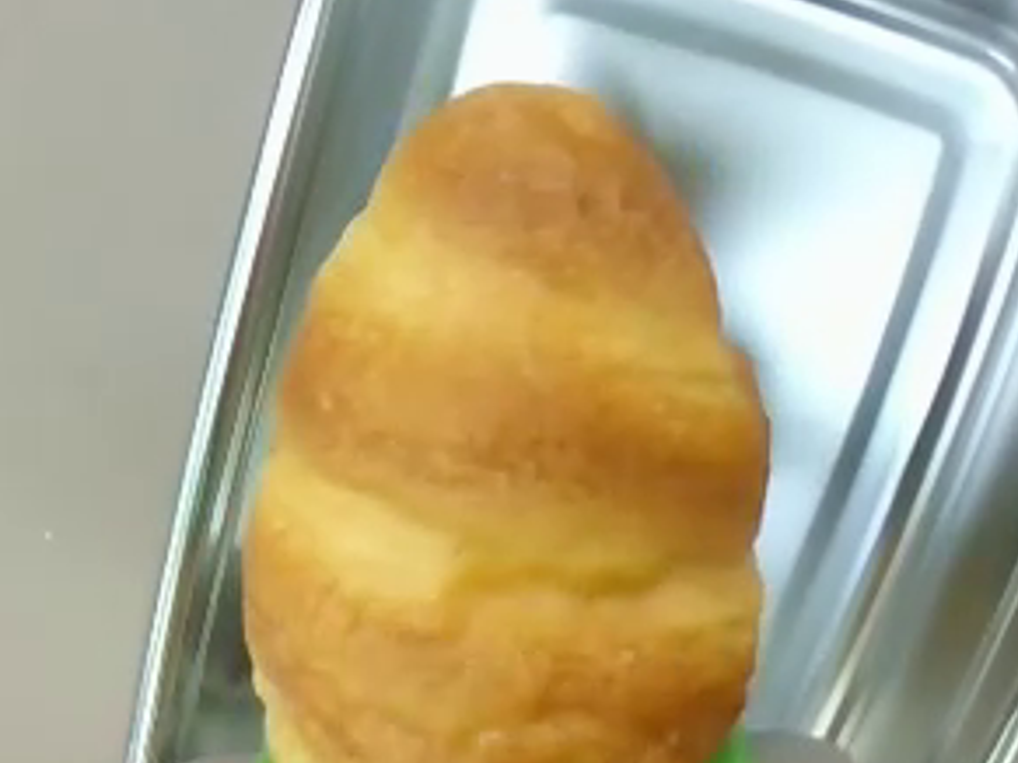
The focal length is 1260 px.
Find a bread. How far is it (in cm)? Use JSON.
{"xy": [509, 498], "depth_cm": 9.7}
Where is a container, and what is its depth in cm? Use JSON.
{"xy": [893, 253], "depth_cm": 20.5}
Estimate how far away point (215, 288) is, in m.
0.223
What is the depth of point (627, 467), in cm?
9.8
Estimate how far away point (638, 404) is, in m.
0.098
